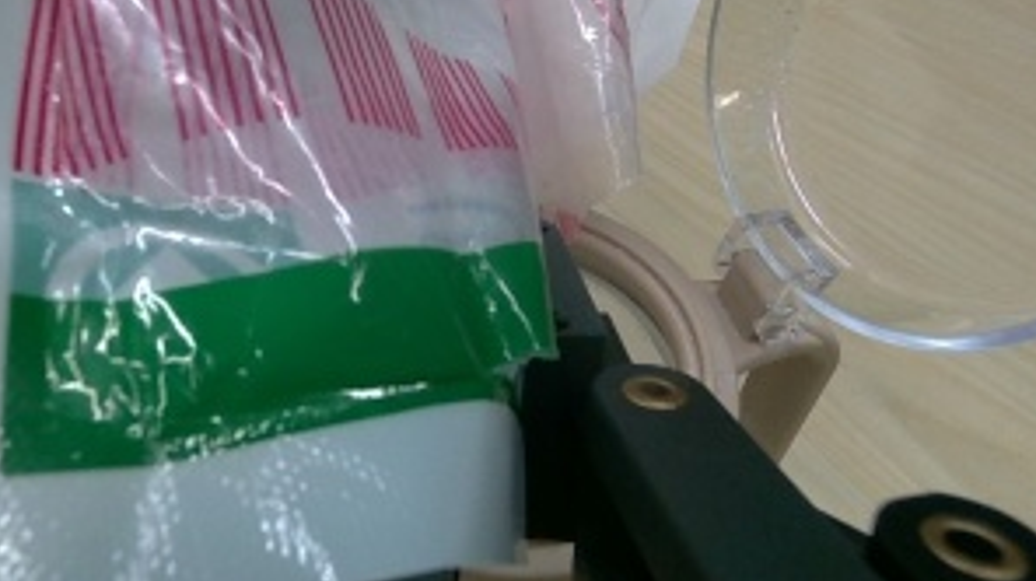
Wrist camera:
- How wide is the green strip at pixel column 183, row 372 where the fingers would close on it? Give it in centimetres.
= 1.4
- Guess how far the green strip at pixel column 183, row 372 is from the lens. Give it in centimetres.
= 6.6
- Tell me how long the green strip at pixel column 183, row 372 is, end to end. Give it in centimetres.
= 5.2
